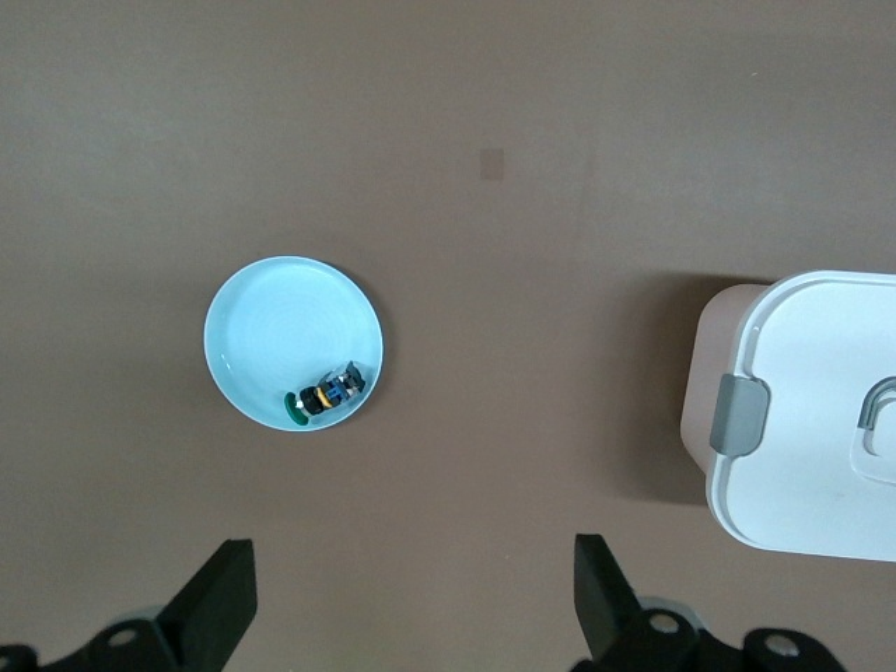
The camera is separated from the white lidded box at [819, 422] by 16.4 inches.
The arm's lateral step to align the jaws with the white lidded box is 11.6 inches to the right.
